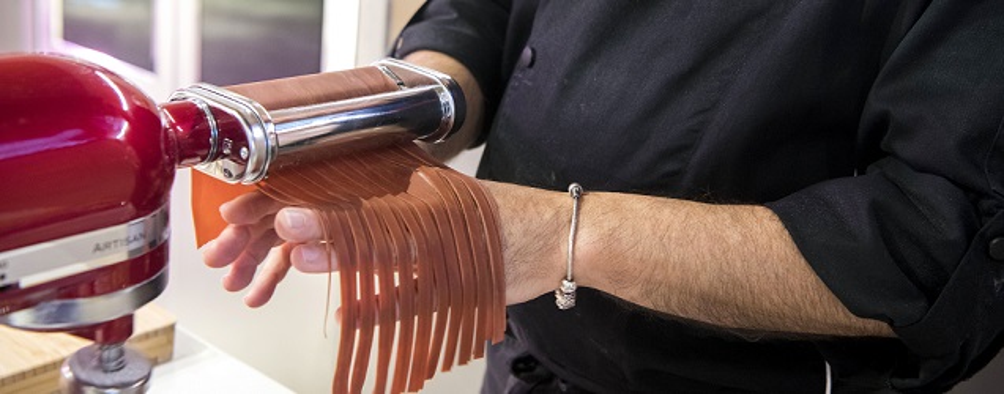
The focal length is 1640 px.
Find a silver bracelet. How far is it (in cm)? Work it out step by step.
Position in the image: (568, 282)
Endpoints: (565, 308), (577, 183)
Size in pixels = √((577 - 565)² + (308 - 183)²) = 126 px
Physical size ≈ 6.8 cm
Depth = focal length · physical size / size in pixels = 1640 · 6.8 / 126 = 88.5 cm
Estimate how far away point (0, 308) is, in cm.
71.4
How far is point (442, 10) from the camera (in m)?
1.16
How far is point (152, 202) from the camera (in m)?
0.75
